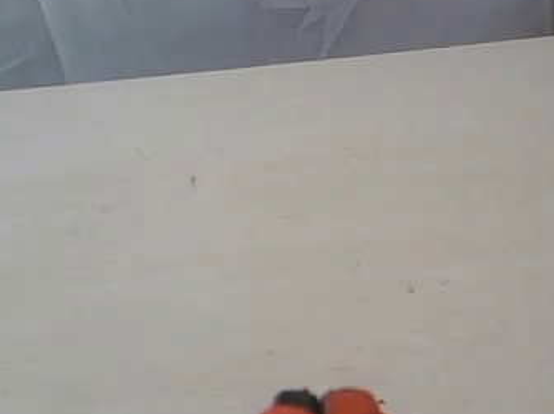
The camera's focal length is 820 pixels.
1. Of the two, point [372, 57] and point [468, 383], which one is farther back? Answer in JSON.
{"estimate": "point [372, 57]"}
2. Guess how far point [451, 179] is from the lens. Report lengths in meters. Answer in JSON.
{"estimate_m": 0.486}
3. Quick check: how far is point [468, 383] from point [372, 57], in meters? Answer in JSON.
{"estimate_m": 0.361}
4. Calculate the distance from point [317, 330] to point [48, 116]. Report lengths in meters. Answer in JSON.
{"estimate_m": 0.333}
5. what is distance of point [410, 159] to the camera
Report lengths in meters. Answer in JSON.
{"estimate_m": 0.513}
6. At what distance from the camera does point [317, 330] appear, in meters? Answer in JSON.
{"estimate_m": 0.391}
7. distance from camera to point [397, 368], in meters? Answer in JSON.
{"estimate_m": 0.362}
8. Looking at this photo, what's the depth of point [48, 116], in meters? Answer in JSON.
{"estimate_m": 0.633}
